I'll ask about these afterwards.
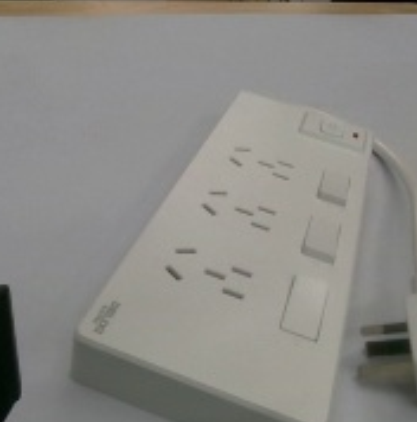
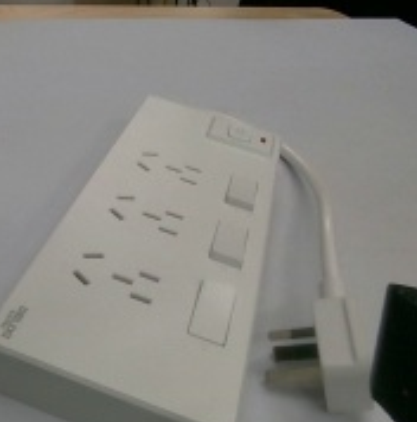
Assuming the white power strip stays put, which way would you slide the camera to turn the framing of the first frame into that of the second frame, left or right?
right

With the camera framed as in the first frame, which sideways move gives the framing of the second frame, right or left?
right

